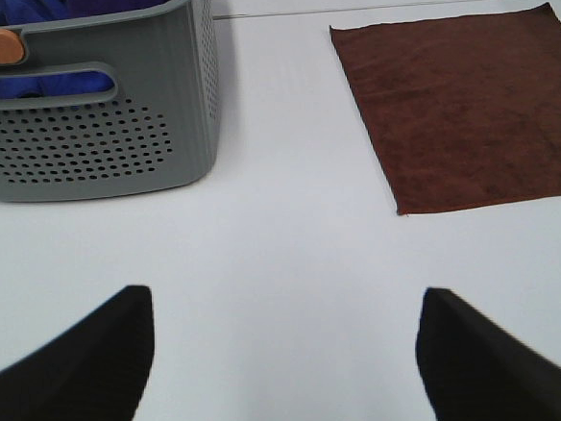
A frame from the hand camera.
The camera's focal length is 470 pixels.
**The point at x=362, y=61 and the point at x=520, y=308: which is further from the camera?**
The point at x=362, y=61, I'd say.

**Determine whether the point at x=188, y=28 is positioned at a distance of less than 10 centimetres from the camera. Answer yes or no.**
no

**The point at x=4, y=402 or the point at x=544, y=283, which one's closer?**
That's the point at x=4, y=402.

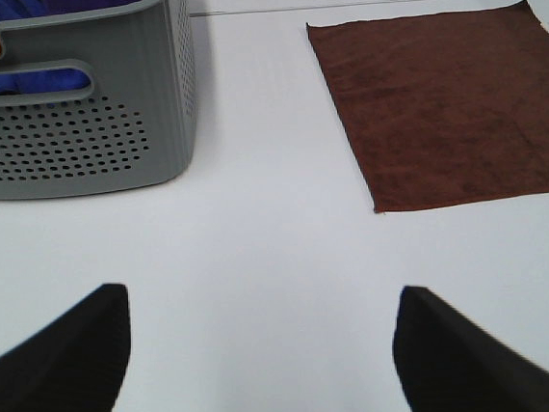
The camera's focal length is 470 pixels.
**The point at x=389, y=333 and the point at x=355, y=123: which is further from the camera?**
The point at x=355, y=123, I'd say.

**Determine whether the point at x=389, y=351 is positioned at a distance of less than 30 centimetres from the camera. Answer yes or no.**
no

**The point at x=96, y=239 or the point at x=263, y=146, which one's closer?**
That's the point at x=96, y=239.

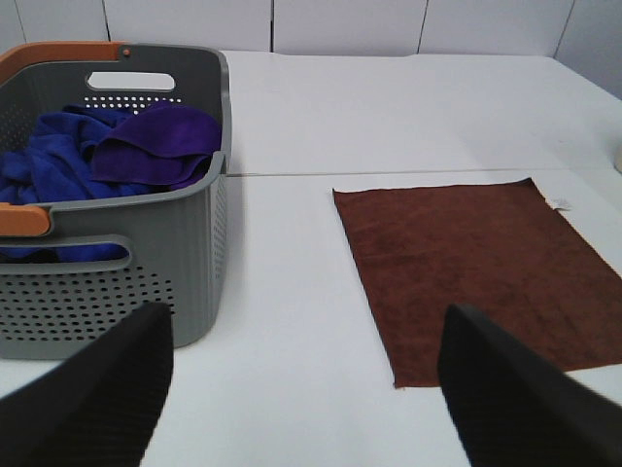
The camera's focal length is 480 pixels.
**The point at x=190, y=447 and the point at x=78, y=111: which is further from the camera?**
The point at x=78, y=111, I'd say.

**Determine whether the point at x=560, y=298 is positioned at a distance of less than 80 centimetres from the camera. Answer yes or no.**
yes

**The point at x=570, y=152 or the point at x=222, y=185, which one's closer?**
That's the point at x=222, y=185.

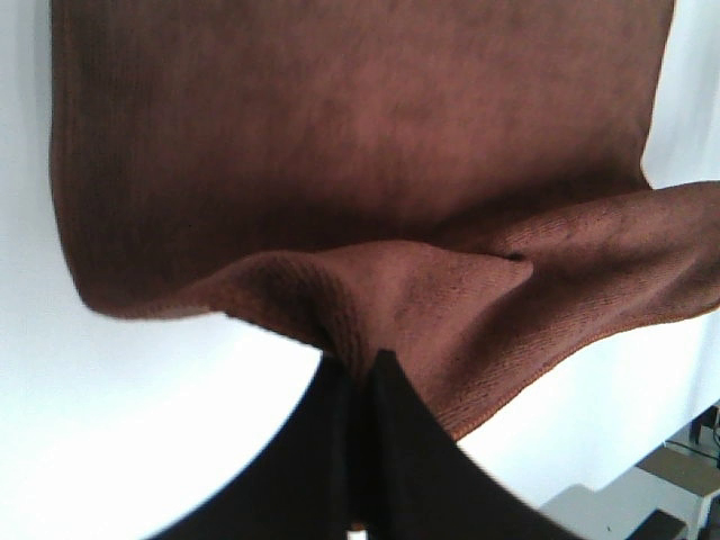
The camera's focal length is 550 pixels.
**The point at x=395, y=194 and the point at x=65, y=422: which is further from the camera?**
The point at x=395, y=194, I'd say.

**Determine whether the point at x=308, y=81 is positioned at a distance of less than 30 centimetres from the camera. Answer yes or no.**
yes

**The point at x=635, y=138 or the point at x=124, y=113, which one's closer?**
That's the point at x=124, y=113.

